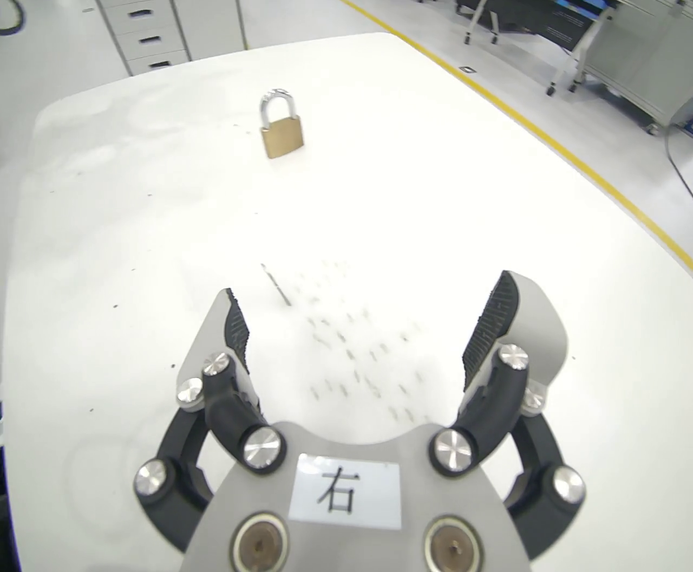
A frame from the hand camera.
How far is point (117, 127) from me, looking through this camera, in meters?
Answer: 0.314 m
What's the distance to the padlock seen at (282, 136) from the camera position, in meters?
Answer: 0.274 m
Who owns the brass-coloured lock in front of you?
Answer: I can't tell from the photo.
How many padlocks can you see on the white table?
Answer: There is one padlock on the table.
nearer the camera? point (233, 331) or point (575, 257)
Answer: Point (233, 331)
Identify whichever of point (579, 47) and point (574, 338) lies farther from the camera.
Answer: Point (579, 47)
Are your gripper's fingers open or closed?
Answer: They are open.
